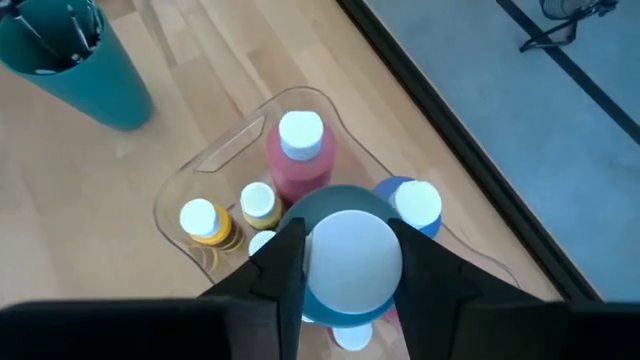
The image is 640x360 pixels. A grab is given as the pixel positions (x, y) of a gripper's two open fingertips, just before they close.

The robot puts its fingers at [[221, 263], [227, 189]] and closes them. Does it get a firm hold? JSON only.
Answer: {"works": true}

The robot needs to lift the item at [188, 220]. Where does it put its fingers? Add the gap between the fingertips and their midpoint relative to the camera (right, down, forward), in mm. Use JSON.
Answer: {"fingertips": [[191, 254], [232, 198]], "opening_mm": 56, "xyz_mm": [-88, 40, 271]}

